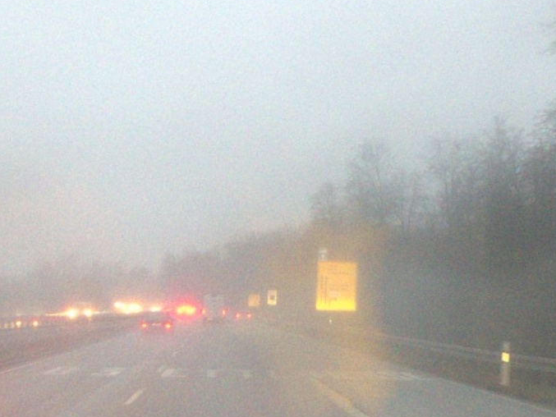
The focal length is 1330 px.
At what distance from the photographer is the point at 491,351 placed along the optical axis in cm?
2989

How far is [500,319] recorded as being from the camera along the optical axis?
3003 cm

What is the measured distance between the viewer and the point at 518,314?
98.2 feet

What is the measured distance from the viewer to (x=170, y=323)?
68.5 m

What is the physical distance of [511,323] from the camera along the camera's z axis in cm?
2985

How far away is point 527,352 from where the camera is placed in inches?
1174

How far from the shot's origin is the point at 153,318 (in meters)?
68.4

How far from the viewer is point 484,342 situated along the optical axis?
1180 inches
